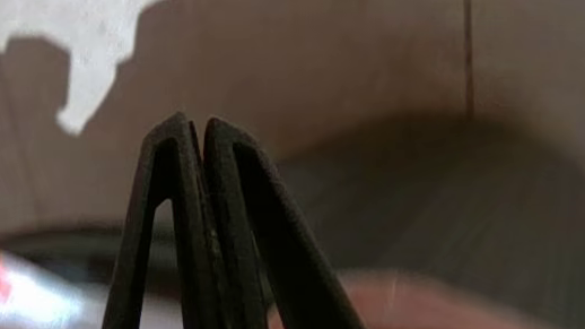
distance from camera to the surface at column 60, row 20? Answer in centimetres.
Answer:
Looks like 44.8cm.
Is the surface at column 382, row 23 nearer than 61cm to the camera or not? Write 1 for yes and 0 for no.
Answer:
1
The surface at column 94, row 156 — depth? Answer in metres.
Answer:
Close to 0.491m.
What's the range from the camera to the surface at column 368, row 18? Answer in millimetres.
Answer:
399mm, roughly.
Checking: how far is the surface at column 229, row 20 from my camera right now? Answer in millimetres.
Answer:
Around 419mm.
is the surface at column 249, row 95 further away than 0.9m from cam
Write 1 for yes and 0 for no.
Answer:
0
